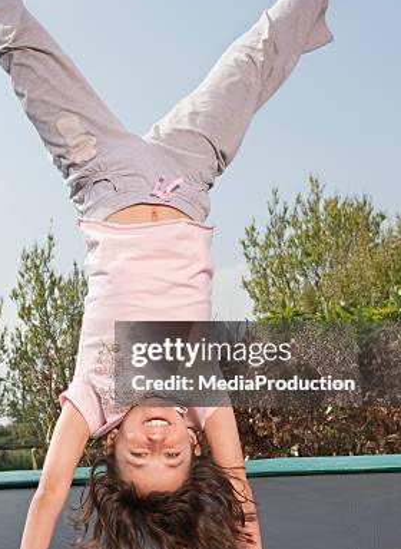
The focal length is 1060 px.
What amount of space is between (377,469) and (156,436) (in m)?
2.04

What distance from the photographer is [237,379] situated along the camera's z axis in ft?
16.5

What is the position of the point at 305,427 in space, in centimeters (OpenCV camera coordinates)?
(47, 68, 476)

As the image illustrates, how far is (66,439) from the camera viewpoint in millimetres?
1604

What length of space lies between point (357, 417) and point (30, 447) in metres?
2.31

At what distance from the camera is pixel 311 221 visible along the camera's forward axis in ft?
24.3

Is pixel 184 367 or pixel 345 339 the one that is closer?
pixel 184 367

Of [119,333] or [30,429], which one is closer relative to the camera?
[119,333]

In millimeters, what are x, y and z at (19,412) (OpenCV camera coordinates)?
(-1067, 809, 6233)

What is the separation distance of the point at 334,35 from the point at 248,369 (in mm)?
3096

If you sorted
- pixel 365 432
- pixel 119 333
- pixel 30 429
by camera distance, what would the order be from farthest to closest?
pixel 30 429 → pixel 365 432 → pixel 119 333

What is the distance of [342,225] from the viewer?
289 inches

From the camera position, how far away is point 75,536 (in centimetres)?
238

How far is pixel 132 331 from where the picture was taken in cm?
166

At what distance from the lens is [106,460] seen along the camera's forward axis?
167 cm

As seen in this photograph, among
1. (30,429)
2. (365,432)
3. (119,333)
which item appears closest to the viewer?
(119,333)

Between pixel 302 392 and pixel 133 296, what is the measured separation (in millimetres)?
3286

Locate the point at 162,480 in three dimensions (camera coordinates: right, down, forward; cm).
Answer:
(-6, 31, 162)

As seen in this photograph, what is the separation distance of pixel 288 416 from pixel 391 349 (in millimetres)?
606

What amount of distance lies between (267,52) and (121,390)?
72 cm

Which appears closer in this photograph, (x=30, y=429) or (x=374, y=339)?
(x=374, y=339)

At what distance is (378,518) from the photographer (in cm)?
255

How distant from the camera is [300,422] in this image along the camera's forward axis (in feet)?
15.6
